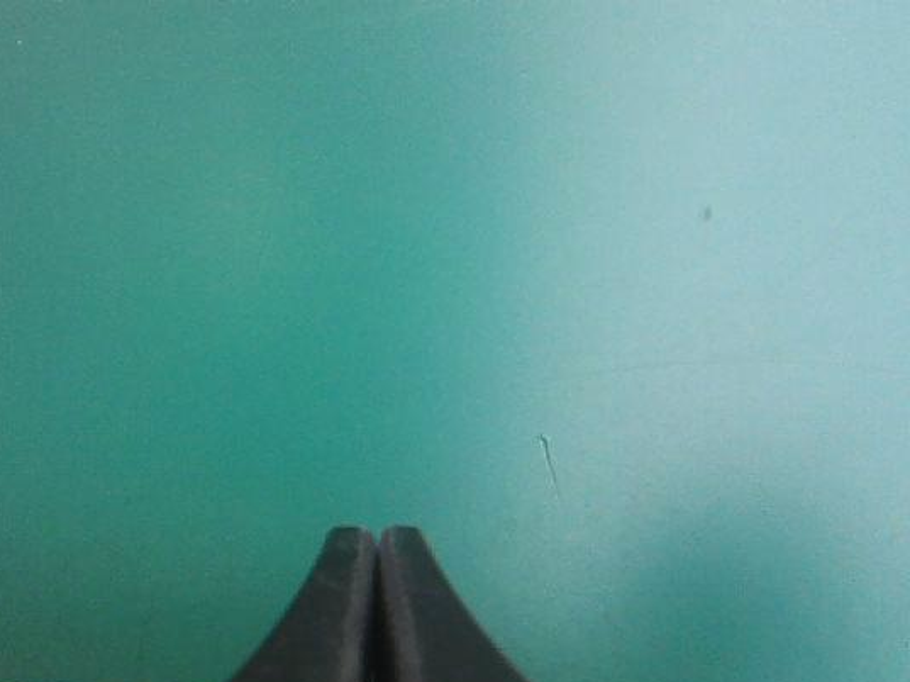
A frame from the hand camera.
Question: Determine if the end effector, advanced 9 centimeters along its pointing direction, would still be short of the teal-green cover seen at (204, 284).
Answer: Yes.

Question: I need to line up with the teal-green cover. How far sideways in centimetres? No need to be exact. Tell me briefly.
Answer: Just about 7 centimeters left.

